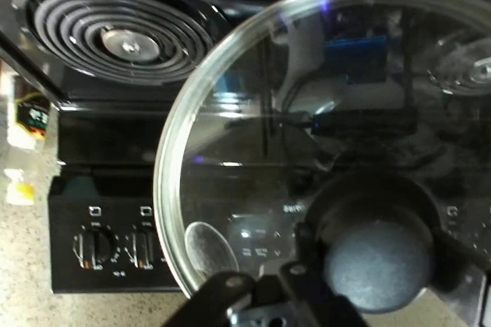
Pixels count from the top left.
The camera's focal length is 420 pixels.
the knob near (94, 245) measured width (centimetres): 5.5
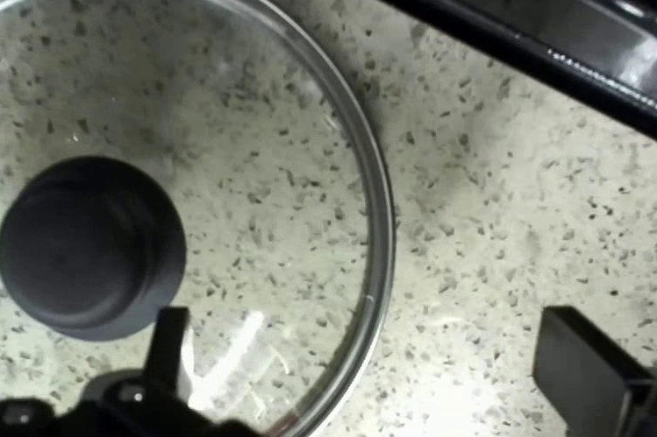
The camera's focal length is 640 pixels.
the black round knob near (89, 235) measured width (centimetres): 5.3
